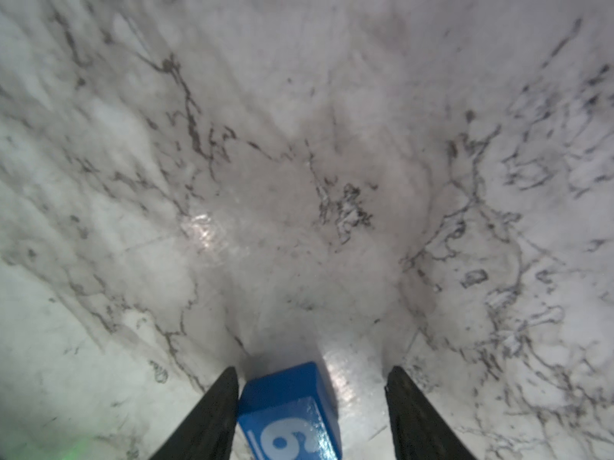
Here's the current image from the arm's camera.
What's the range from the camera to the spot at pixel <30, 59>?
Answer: Around 0.081 m
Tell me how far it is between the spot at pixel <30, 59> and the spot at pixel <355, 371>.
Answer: Around 0.145 m
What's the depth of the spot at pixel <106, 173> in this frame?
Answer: Around 0.087 m
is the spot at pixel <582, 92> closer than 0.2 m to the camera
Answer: Yes
